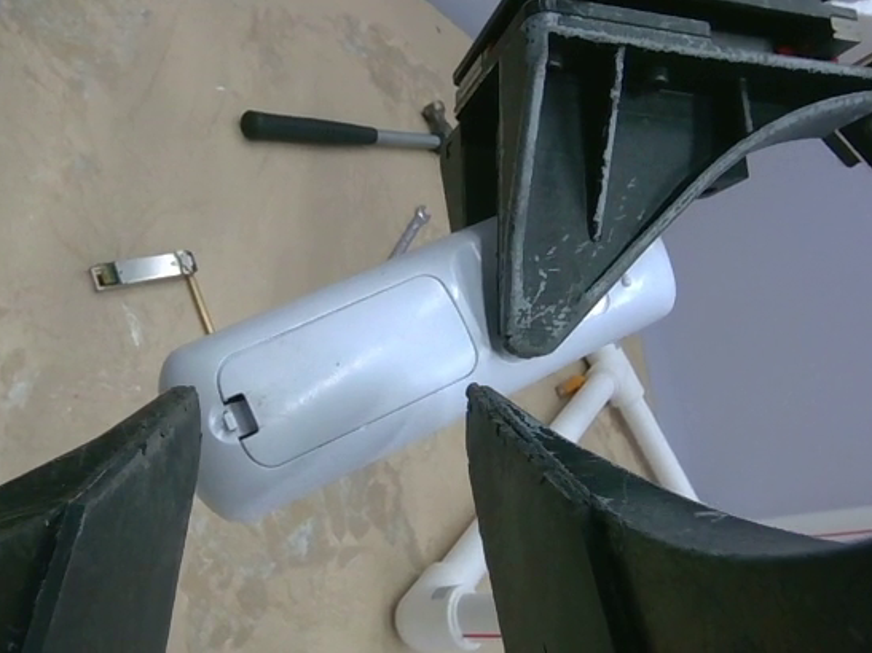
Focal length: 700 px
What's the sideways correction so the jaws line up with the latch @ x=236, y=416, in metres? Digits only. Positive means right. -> -0.022
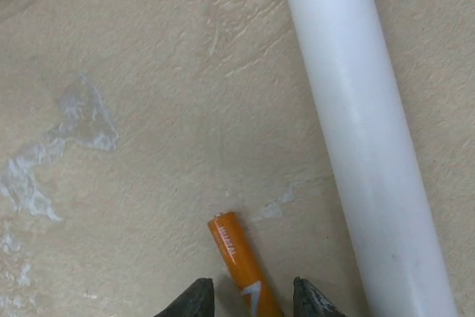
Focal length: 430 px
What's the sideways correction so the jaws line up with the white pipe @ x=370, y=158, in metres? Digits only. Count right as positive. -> 0.035
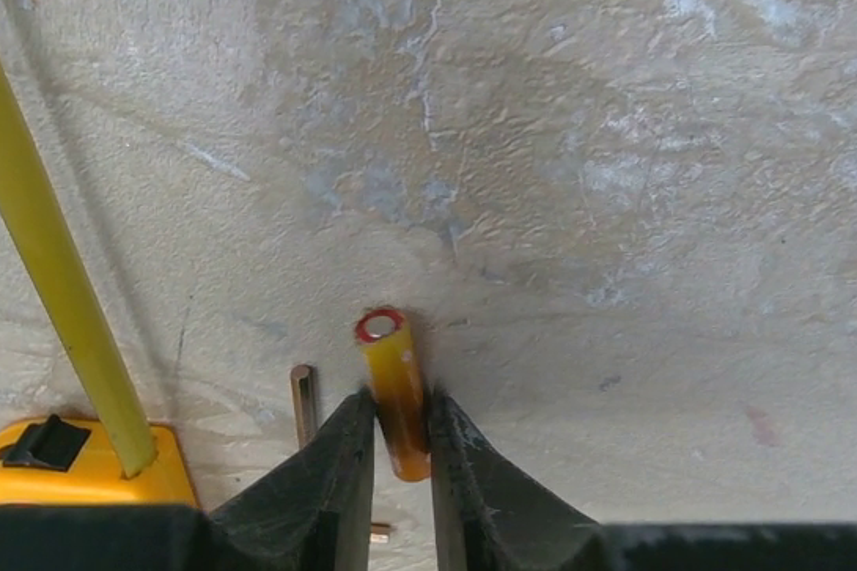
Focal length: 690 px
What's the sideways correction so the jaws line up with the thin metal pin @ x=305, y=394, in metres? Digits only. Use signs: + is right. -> -0.021
